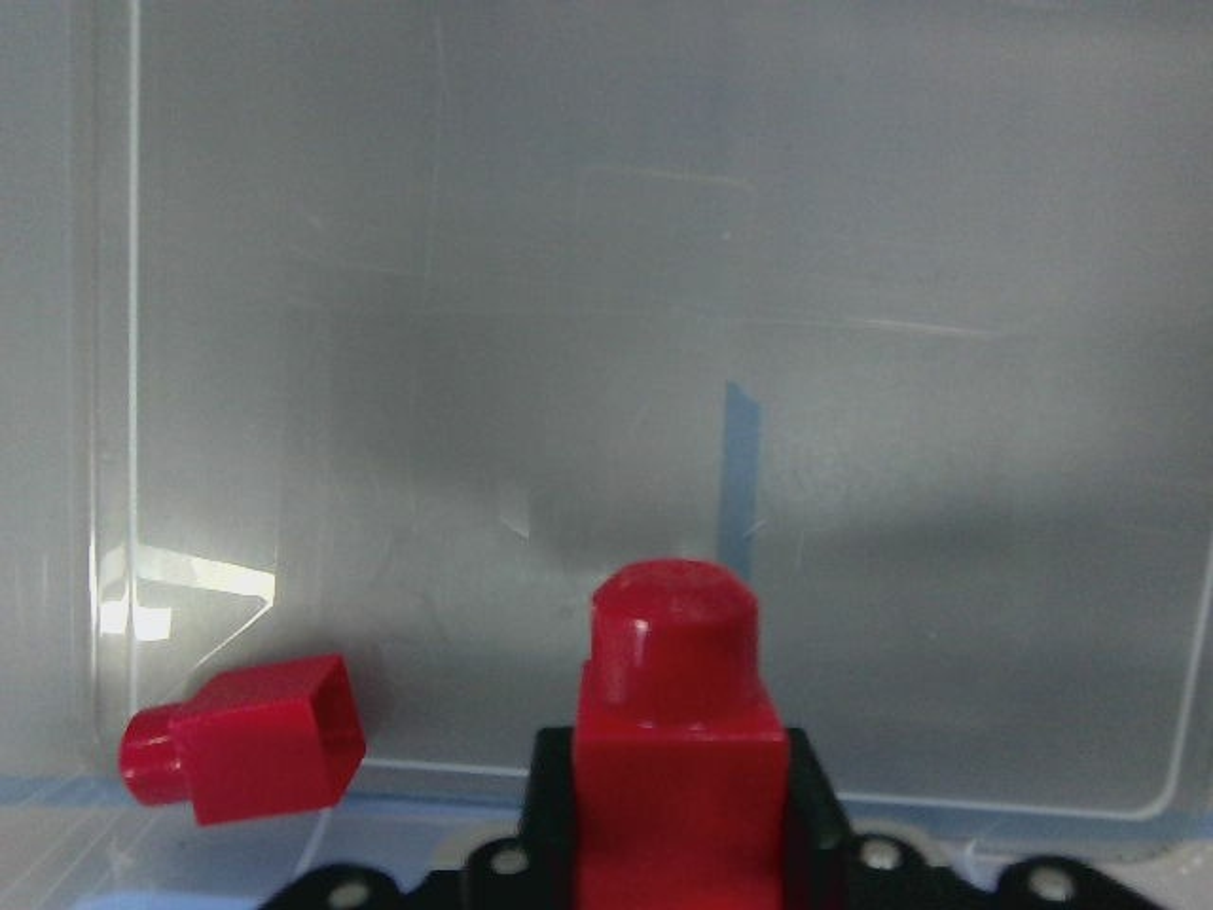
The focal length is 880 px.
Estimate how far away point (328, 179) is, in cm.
23.3
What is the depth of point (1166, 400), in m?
0.243
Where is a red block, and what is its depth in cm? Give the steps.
Pixel: (268, 740)
Edge pixels: (228, 671), (252, 815)
Apparent span = √((252 − 228)² + (815 − 671)²) = 146 px
Actual span ≈ 4.0 cm
Distance from the camera = focal length × actual span ÷ apparent span = 880 × 4.0 ÷ 146 = 24.1 cm
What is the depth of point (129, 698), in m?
0.255
